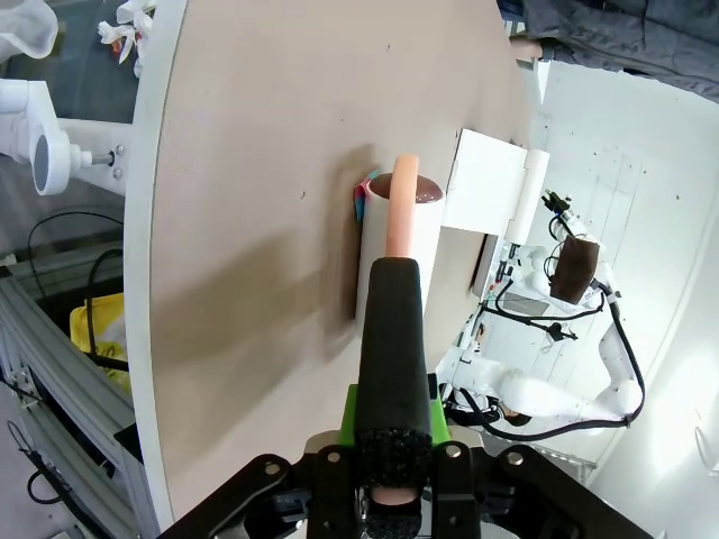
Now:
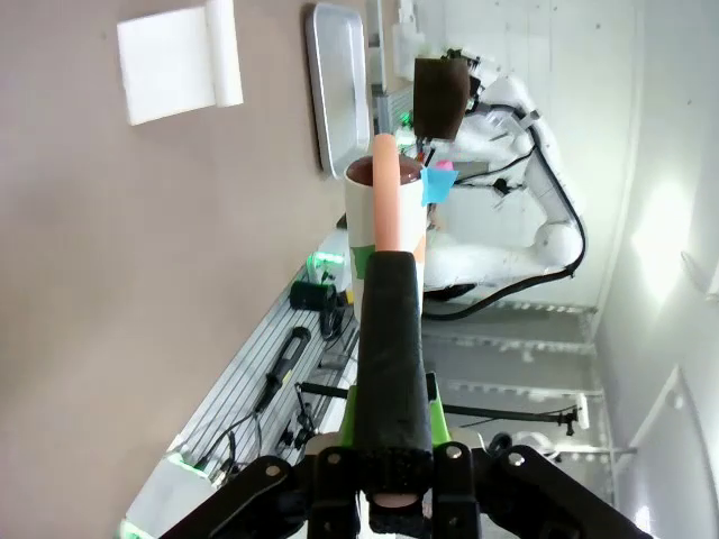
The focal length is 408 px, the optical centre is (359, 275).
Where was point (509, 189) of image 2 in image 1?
[563, 335]
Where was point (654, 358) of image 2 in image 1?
[643, 521]
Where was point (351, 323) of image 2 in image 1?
hidden
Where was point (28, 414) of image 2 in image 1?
hidden
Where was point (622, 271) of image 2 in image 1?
[635, 434]
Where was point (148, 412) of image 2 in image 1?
hidden
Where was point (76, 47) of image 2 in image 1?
[449, 135]
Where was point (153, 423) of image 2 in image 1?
hidden
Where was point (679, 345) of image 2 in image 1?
[671, 512]
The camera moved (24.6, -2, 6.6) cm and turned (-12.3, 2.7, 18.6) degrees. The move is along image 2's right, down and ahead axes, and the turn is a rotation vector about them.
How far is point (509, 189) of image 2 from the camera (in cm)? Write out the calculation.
Same point in image 1: (563, 335)
Lens distortion: too large to triangulate
Depth by eye ~ 235.4 cm
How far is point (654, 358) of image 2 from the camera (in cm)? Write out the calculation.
Same point in image 1: (643, 521)
Lens distortion: too large to triangulate
Depth by eye ~ 250.0 cm
